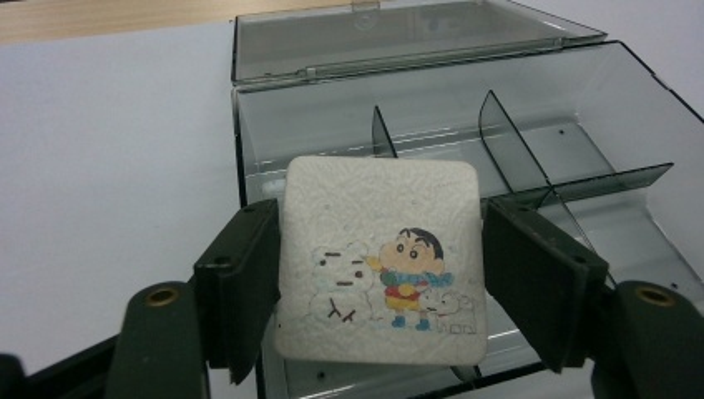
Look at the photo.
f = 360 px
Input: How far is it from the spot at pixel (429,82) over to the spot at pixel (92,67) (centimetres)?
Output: My estimate is 20.1 cm.
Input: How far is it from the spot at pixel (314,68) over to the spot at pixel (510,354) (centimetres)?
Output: My estimate is 13.8 cm.
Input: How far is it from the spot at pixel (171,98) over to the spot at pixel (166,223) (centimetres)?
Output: My estimate is 8.3 cm.
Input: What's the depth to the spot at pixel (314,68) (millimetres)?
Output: The camera is 153 mm from the spot at pixel (314,68).
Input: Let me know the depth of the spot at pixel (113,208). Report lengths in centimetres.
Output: Close to 16.5 cm.
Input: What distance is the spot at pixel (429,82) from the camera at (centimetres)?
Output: Roughly 17.1 cm from the viewpoint.
